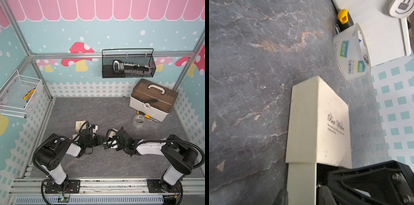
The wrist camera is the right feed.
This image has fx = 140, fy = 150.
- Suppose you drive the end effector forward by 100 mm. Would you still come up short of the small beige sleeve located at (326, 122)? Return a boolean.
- False
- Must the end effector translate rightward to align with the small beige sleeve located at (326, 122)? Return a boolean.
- True
